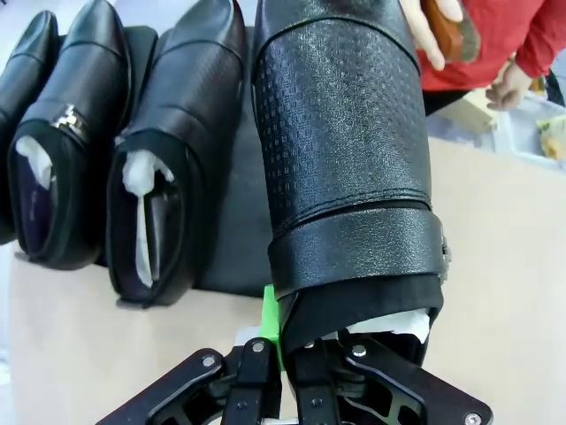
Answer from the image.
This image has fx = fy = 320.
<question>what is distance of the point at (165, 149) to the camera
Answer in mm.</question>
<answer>188 mm.</answer>
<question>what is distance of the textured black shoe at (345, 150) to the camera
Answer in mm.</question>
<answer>104 mm.</answer>
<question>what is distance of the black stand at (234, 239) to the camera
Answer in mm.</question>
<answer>289 mm.</answer>
